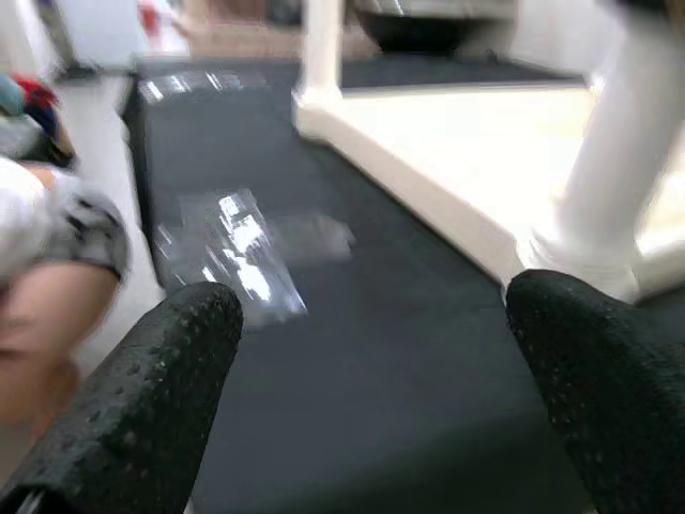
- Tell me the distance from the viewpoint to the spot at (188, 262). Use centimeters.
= 27.7
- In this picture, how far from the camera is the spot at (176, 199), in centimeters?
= 34.7
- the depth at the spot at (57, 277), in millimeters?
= 732
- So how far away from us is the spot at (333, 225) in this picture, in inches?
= 13.0
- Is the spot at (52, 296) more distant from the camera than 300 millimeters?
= yes
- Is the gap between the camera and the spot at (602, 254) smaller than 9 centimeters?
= no
